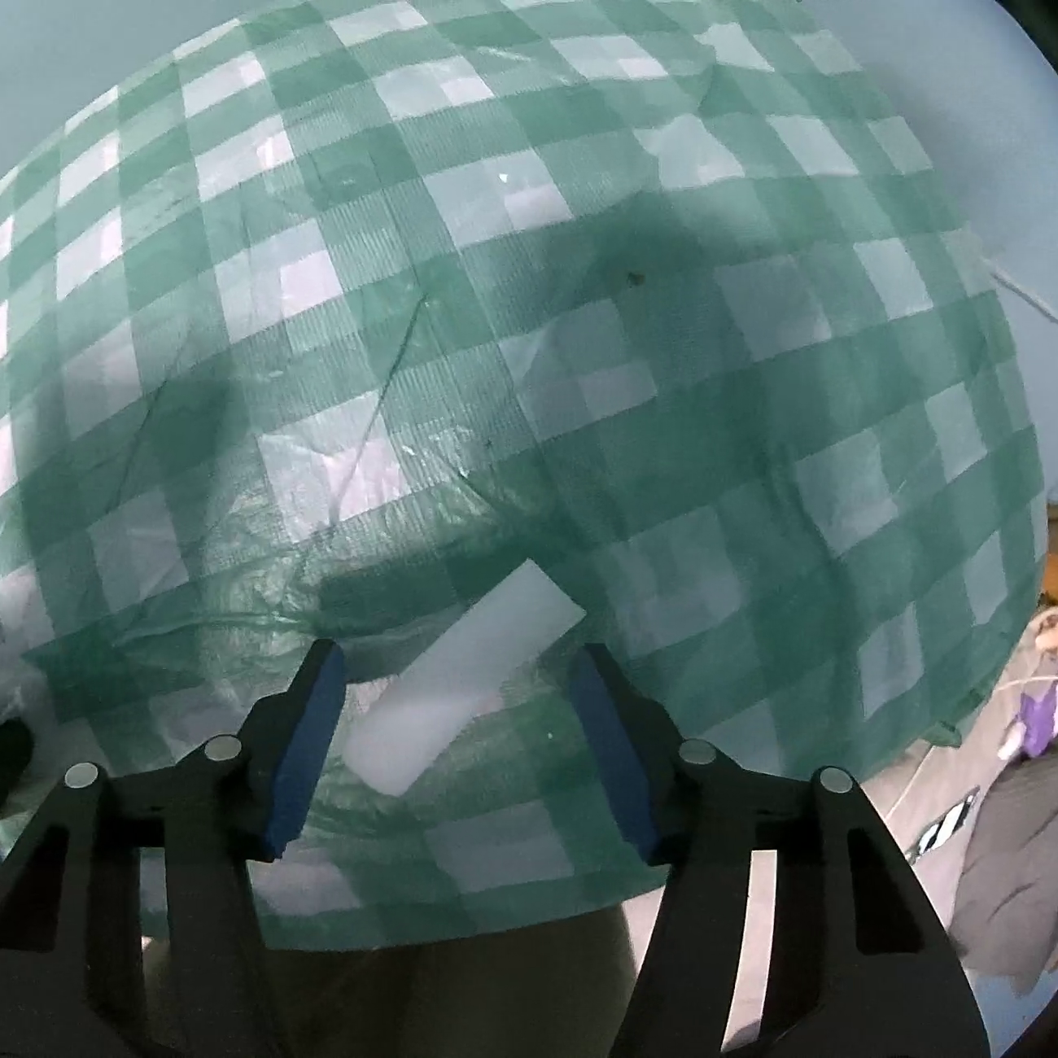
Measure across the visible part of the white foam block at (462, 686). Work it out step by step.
Physical size ≈ 2.1 cm
Edge pixels: (427, 648), (488, 714)
Size in pixels = √((488 - 427)² + (714 - 648)²) = 90 px
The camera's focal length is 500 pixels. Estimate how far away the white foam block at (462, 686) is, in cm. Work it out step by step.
Distance from the camera = focal length · physical size / size in pixels = 500 · 2.1 / 90 = 11.7 cm
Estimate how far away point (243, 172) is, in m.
0.125
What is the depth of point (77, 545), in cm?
13.0
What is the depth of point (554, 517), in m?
0.121
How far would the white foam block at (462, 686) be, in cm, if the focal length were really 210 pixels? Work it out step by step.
Distance from the camera = focal length · physical size / size in pixels = 210 · 2.1 / 90 = 4.9 cm
